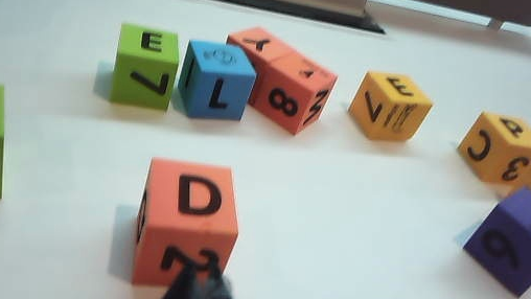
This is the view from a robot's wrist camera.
Q1. If the robot grabbed the green block located at [147, 65] when it meant to grab the yellow block located at [389, 106], did it err to the right or left?
A1. Left.

Q2. Viewing this image upside down (turned, not mirrored), which side of the yellow block located at [389, 106] is the green block located at [147, 65] on, right or left?
A2. Right.

Q3. Taking image rows numbered from the top, is the row of the green block located at [147, 65] minus the row of the red-orange block located at [186, 219] negative or positive?
A3. Negative.

Q4. For a loop over y counting up from 0 in top-left-origin pixel coordinates, which is reached first, the yellow block located at [389, 106] or the red-orange block located at [186, 219]?
A4. The yellow block.

Q5. Suppose a laser rangefinder on the camera measures both. Which reflection returns later, the red-orange block located at [186, 219] or the yellow block located at [389, 106]?
A5. The yellow block.

